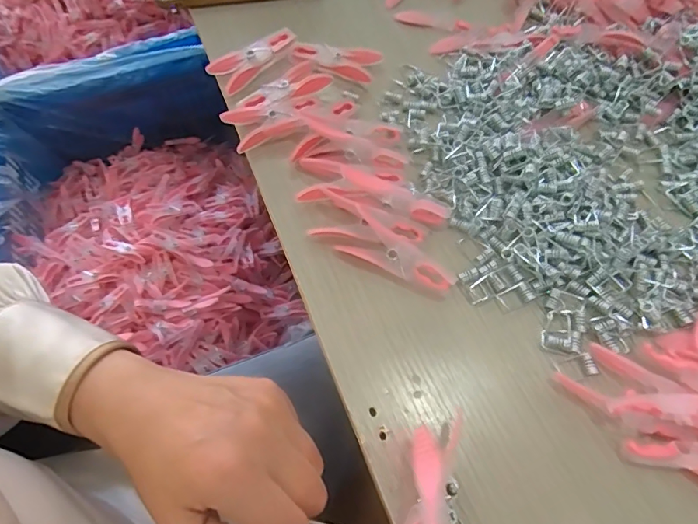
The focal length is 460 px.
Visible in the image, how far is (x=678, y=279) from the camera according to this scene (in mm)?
303

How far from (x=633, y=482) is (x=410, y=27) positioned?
0.393 m

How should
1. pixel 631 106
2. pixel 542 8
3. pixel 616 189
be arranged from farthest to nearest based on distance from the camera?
pixel 542 8 > pixel 631 106 > pixel 616 189

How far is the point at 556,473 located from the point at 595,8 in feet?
1.289

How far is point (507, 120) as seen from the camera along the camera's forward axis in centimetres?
34.9

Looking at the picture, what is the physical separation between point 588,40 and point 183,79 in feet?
2.485

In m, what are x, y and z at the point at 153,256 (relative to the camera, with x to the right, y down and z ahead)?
(-0.311, -0.009, 0.730)

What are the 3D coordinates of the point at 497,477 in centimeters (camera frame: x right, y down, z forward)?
(8.4, 12.2, 25.9)

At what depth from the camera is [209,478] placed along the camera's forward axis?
20.6 cm

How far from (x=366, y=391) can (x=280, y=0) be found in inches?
14.82

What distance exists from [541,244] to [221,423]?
0.739 ft

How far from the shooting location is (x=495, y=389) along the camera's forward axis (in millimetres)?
276

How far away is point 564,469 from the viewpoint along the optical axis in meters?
0.262

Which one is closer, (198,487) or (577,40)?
(198,487)

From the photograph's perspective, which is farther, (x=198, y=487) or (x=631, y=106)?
(x=631, y=106)

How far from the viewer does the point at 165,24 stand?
975 millimetres

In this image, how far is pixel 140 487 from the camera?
0.745ft

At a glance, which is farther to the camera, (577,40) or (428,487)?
(577,40)

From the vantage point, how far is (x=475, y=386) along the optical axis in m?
0.278

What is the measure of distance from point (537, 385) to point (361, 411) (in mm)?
107

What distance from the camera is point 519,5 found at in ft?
1.402

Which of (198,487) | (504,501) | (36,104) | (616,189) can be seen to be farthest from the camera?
(36,104)

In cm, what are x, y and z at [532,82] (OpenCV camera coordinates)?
(14.7, -14.3, 36.7)
